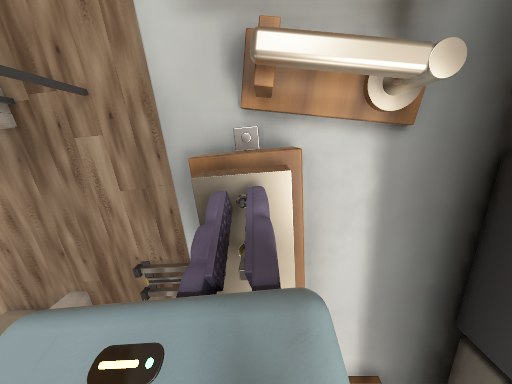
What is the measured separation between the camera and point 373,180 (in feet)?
0.601

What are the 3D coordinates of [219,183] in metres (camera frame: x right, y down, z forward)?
(-0.024, -0.006, 0.121)

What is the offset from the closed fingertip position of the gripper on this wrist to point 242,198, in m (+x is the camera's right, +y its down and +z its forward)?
(-0.004, 0.001, 0.000)

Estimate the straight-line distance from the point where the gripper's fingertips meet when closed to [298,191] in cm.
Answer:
5.0

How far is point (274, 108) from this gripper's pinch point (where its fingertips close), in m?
0.091

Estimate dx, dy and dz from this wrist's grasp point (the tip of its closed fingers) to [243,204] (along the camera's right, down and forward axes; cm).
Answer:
(-0.4, 0.6, 0.5)

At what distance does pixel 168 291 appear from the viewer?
1282 millimetres

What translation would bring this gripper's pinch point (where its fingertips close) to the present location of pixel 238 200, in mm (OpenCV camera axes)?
(-7, 3, 1)

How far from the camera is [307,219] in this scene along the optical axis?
0.651 ft

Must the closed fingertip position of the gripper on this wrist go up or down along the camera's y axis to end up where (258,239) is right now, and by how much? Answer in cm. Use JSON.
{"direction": "down", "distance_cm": 1.8}

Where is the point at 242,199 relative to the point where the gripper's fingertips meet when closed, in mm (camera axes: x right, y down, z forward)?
(-4, 2, 4)

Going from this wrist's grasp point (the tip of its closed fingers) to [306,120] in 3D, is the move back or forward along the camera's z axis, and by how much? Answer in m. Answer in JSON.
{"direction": "forward", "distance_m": 0.052}

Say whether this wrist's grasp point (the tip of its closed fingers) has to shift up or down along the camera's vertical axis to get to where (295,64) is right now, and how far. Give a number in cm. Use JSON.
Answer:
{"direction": "up", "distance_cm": 8.2}

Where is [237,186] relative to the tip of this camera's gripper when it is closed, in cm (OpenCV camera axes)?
(-0.7, -0.7, 0.2)

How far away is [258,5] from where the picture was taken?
5.84 inches

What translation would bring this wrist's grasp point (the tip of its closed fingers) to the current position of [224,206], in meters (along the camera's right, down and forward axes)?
(-0.013, 0.005, -0.014)

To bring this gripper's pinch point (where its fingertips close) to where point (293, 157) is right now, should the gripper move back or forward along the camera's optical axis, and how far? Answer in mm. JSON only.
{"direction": "forward", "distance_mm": 23}
